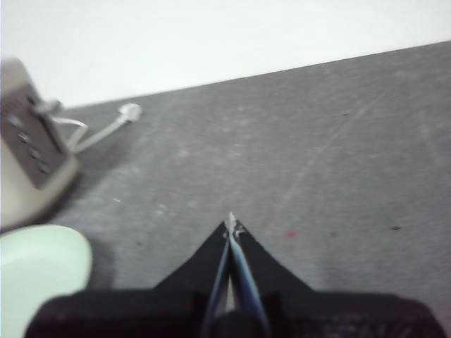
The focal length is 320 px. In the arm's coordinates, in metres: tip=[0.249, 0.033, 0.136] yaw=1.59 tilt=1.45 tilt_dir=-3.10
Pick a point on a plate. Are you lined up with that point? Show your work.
Plate: at (39, 270)
Where the gripper would land if lowered vertically: below the image
Error right in the image ≈ -0.218 m
Error up in the image ≈ 0.128 m
Image right, in the arm's axes = (cos(yaw), sin(yaw)) = (cos(1.59), sin(1.59)) = (-0.019, 1.000)
Image up, in the arm's axes = (-sin(yaw), cos(yaw)) = (-1.000, -0.019)
Move = error right · image right + error up · image up = -0.218 · (-0.019, 1.000) + 0.128 · (-1.000, -0.019) = (-0.124, -0.220) m
Target = tip + move = (0.249, 0.033) + (-0.124, -0.220) = (0.125, -0.187) m
Length of the move = √((-0.124)² + (-0.220)²) = 0.253 m
Lined up (within 0.02 m)? 0.253 ≥ 0.02, so no
